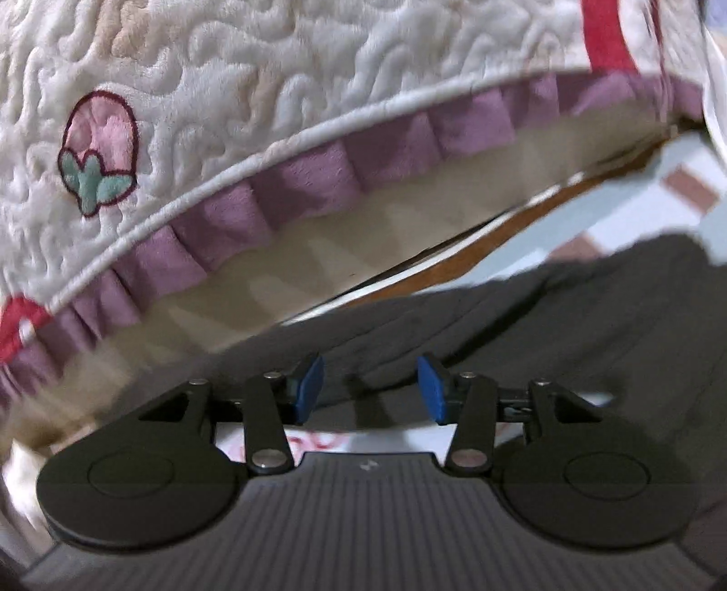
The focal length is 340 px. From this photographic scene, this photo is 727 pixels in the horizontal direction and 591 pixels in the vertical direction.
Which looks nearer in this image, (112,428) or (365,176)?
(112,428)

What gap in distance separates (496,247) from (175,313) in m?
0.261

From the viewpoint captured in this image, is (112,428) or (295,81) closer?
(112,428)

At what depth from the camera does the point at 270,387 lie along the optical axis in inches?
3.77

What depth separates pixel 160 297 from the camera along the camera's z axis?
23.8 centimetres

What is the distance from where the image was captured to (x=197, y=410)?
7.6 cm

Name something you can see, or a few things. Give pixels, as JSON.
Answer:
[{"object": "dark garment", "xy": [521, 327]}]

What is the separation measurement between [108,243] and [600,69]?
0.399 metres

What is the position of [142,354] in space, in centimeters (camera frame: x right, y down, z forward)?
(-21.5, 6.3, 26.6)

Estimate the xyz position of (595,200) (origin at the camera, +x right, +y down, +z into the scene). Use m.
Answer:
(0.188, -0.073, 0.231)

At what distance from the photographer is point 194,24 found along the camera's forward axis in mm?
128

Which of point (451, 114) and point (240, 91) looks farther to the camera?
point (451, 114)

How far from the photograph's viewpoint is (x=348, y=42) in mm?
165

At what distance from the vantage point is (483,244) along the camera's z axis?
242 mm

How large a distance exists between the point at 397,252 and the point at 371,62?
0.147 metres

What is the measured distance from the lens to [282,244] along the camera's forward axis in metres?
0.247

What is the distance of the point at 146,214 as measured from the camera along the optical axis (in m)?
0.188

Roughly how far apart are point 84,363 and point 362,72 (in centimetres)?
35.7
